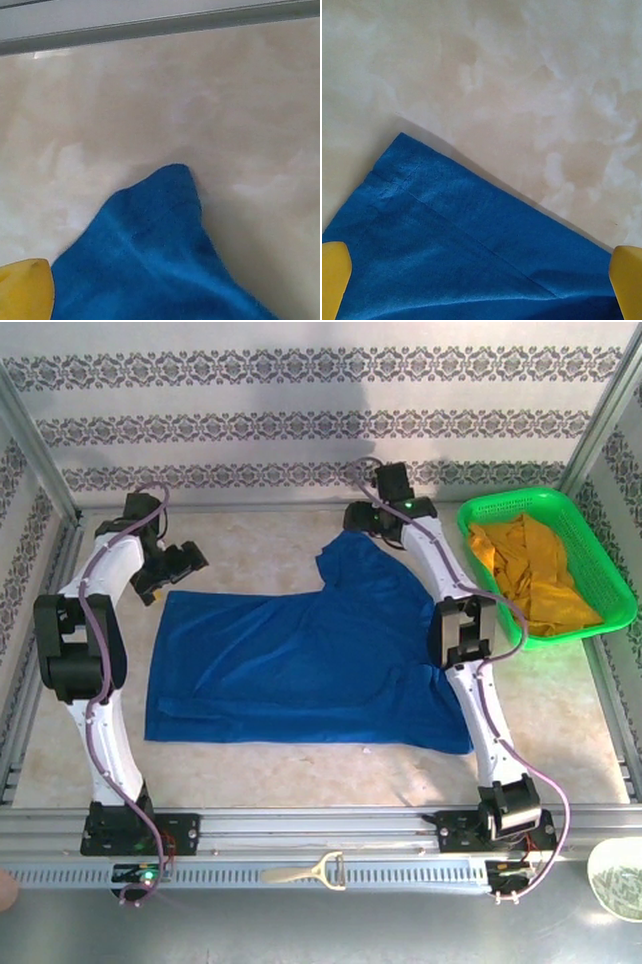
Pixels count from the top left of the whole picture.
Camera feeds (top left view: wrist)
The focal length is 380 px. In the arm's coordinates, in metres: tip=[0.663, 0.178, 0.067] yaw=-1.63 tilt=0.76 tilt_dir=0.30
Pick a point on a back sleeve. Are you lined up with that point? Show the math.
Back sleeve: pixel (160, 285)
Going straight down, the gripper lands at: (226, 265)
Offset right in the picture ≈ -0.025 m
Offset up in the picture ≈ -0.006 m
Picture right, in the arm's axes = (cos(yaw), sin(yaw)) = (cos(-1.63), sin(-1.63)) = (-0.059, -0.998)
Picture up, in the arm's axes = (-sin(yaw), cos(yaw)) = (0.998, -0.059)
Move = offset right × picture right + offset up × picture up = -0.025 × (-0.059, -0.998) + (-0.006) × (0.998, -0.059) = (-0.005, 0.025) m
New position = tip + move = (0.663, 0.178) + (-0.005, 0.025) = (0.658, 0.203) m
Distance to move = √((-0.005)² + 0.025²) = 0.025 m
Lined up (within 0.02 m)? 0.025 ≥ 0.02, so no
